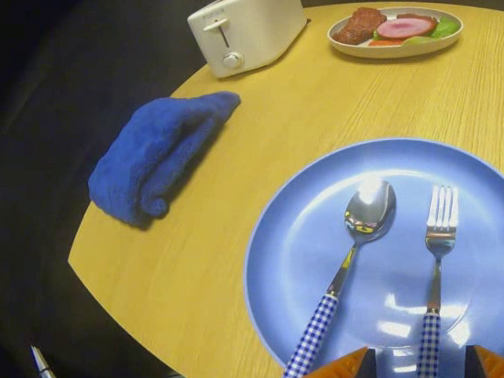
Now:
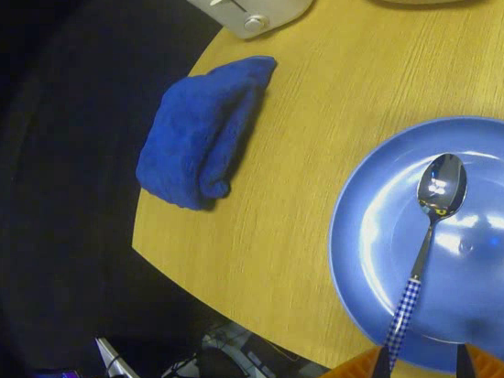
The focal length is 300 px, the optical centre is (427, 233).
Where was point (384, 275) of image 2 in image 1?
[301, 300]
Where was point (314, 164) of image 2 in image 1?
[252, 190]
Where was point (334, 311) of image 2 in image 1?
[249, 343]
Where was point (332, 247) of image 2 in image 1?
[248, 258]
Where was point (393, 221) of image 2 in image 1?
[317, 244]
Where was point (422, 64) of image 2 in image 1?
[369, 108]
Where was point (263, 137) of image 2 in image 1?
[211, 164]
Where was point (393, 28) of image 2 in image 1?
[348, 79]
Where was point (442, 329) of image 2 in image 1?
hidden
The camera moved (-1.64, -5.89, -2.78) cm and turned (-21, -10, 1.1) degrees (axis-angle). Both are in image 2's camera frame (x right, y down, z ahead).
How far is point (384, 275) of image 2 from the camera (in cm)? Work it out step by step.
Same point in image 1: (301, 300)
Lens distortion: too large to triangulate
Depth by eye ≈ 24.1 cm
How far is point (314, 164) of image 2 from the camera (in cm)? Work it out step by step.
Same point in image 1: (252, 190)
Lens distortion: too large to triangulate
Depth by eye ≈ 27.0 cm
